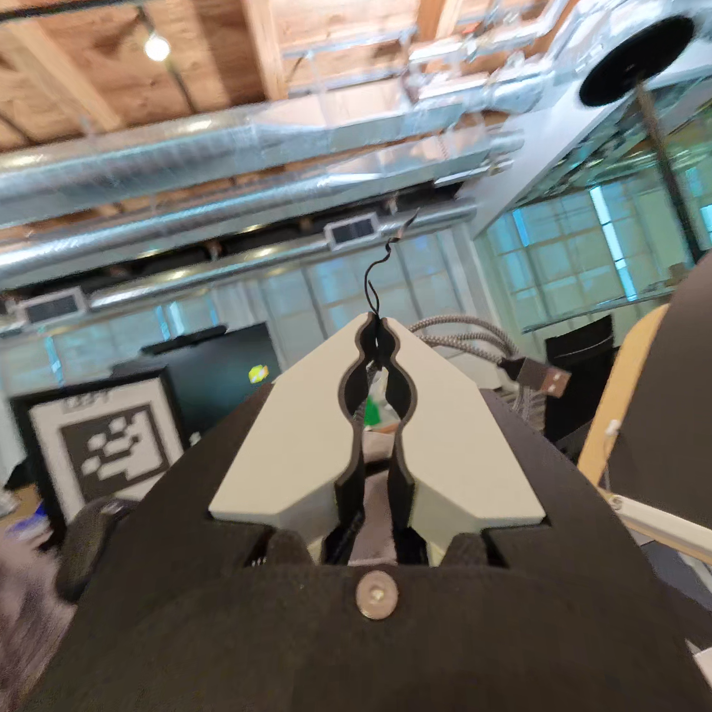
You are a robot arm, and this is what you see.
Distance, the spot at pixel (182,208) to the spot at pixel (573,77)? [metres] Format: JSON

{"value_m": 3.37}

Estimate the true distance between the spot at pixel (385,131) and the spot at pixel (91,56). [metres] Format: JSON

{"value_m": 1.98}

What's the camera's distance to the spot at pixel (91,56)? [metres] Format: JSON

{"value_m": 2.33}

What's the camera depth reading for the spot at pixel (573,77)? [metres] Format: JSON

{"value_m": 2.61}

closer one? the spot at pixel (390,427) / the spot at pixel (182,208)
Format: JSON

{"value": "spot at pixel (390,427)"}

